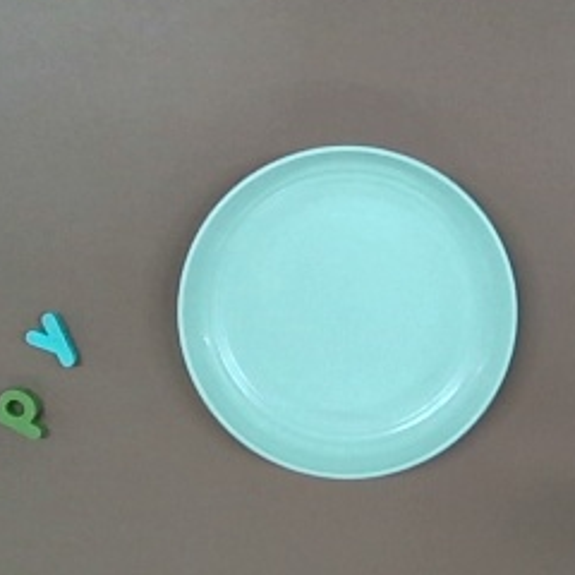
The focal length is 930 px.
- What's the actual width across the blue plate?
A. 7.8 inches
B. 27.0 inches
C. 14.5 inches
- A. 7.8 inches
